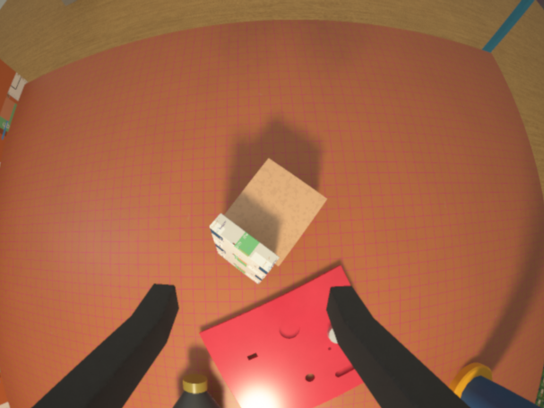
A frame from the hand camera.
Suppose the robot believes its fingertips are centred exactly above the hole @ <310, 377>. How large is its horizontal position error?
15 cm
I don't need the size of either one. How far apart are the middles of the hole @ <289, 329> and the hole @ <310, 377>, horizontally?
7 cm
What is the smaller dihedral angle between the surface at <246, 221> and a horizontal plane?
0°
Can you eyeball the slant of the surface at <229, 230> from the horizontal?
13°
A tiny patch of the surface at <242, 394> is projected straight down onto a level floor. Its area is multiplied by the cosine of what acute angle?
0°
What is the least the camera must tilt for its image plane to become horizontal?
12°
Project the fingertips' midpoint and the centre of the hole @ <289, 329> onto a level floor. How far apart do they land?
7 cm
